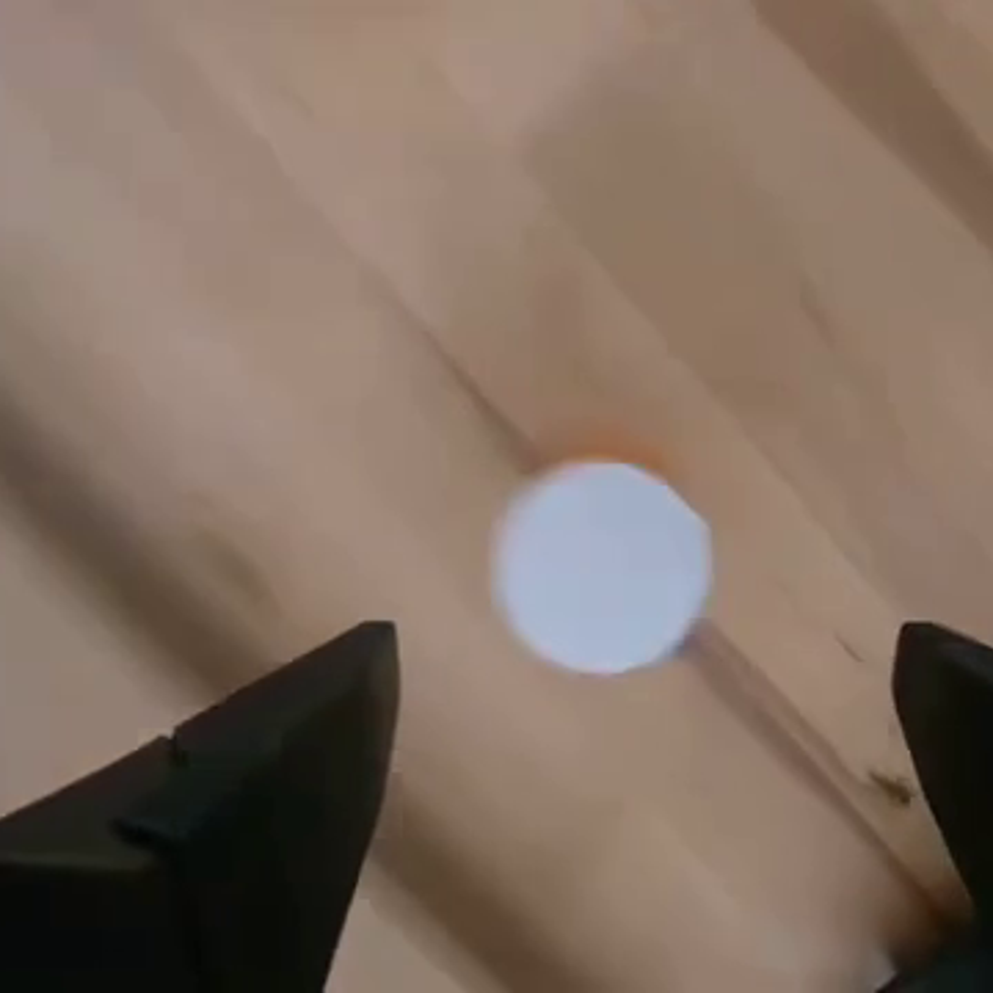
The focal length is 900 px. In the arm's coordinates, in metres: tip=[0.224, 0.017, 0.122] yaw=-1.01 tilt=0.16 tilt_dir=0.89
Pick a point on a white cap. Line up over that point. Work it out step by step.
White cap: pixel (599, 539)
Spot straight below the gripper: (642, 518)
Gap right in the image: about -0.009 m
Gap up in the image: about -0.005 m
Image right, in the arm's axes = (cos(yaw), sin(yaw)) = (cos(-1.01), sin(-1.01)) = (0.532, -0.847)
Image up, in the arm's axes = (-sin(yaw), cos(yaw)) = (0.847, 0.532)
Move = gap right * image right + gap up * image up = -0.009 * (0.532, -0.847) + (-0.005) * (0.847, 0.532) = (-0.009, 0.005) m
New position = tip + move = (0.224, 0.017) + (-0.009, 0.005) = (0.215, 0.022) m
Length of the move = sqrt((-0.009)^2 + 0.005^2) = 0.010 m
Already lined up (within 0.02 m)? 0.010 < 0.02, so yes
